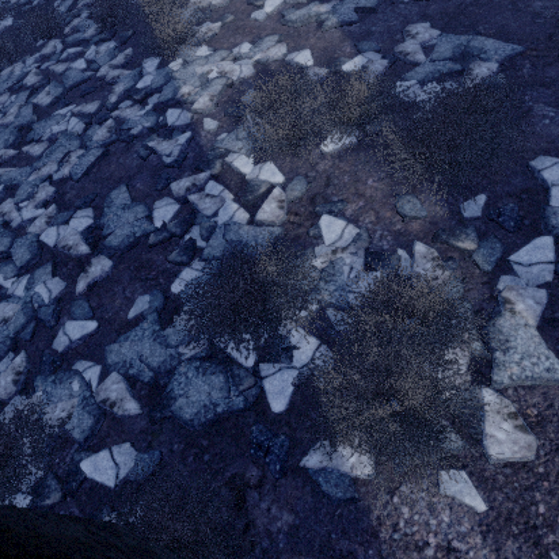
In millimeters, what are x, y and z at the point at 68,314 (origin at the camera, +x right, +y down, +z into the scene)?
(-2242, 375, 4427)

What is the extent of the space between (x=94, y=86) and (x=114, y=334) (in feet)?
16.6

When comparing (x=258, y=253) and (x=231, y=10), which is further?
(x=231, y=10)

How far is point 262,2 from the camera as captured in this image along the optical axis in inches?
290

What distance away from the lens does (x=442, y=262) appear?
3791 millimetres

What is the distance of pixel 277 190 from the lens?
4718 mm

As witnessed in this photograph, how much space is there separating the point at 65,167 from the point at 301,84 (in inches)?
131

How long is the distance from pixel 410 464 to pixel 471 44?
4925 millimetres

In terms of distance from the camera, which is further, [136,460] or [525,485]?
[136,460]

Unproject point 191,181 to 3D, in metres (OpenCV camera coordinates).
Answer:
(-1.04, -1.13, 5.11)

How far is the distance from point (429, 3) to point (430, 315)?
5071 millimetres

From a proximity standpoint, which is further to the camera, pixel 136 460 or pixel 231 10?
pixel 231 10

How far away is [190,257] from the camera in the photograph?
175 inches

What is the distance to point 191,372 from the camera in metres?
3.63

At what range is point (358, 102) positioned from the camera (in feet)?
16.3

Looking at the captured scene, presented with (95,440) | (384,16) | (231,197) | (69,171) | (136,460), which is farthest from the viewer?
(384,16)

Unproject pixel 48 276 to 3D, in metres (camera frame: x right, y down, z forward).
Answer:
(-2.60, -0.03, 4.70)

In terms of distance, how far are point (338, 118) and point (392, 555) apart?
4227 mm

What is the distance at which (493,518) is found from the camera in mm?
2703

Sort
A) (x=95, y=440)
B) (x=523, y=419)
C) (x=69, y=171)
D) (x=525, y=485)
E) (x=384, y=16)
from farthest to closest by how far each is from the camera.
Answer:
1. (x=384, y=16)
2. (x=69, y=171)
3. (x=95, y=440)
4. (x=523, y=419)
5. (x=525, y=485)

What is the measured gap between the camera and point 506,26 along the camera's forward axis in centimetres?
562

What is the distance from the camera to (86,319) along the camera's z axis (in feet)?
14.0

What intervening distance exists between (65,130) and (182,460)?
544 centimetres
